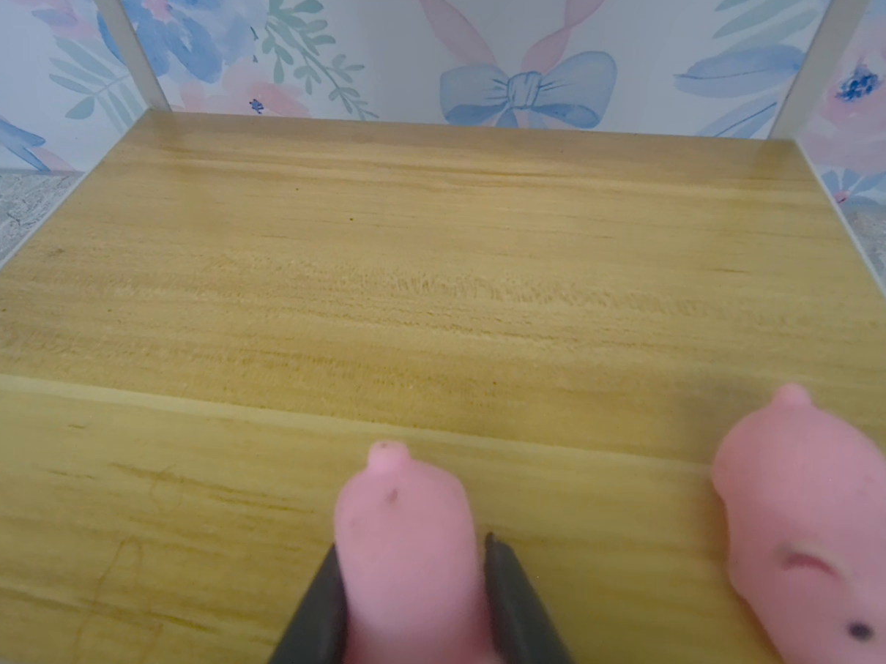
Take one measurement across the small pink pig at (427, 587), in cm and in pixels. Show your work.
Real size ≈ 2.3 cm
Edge pixels: (342, 584), (484, 589)
Size in pixels = √((484 - 342)² + (589 - 584)²) = 142 px
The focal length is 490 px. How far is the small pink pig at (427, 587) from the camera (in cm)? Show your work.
Distance from the camera = focal length × real size / size in pixels = 490 × 2.3 / 142 = 7.9 cm
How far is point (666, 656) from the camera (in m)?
0.096
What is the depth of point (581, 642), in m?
0.098
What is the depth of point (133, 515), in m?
0.118
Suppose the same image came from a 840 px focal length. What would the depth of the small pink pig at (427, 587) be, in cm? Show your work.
Distance from the camera = focal length × real size / size in pixels = 840 × 2.3 / 142 = 13.6 cm
